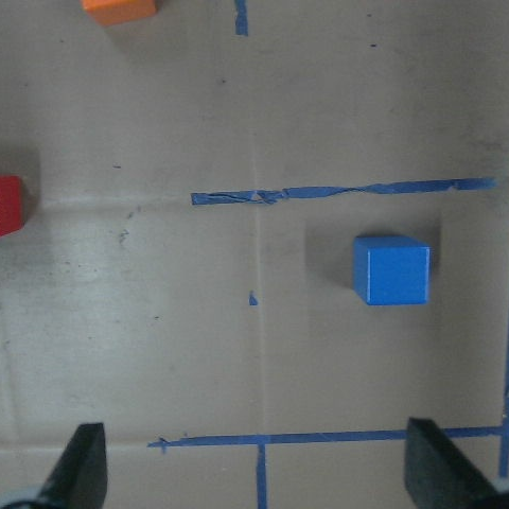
up or down in the image to move the gripper toward the blue block at (391, 265)? up
To avoid the blue block at (391, 265), does the gripper go right or left? left
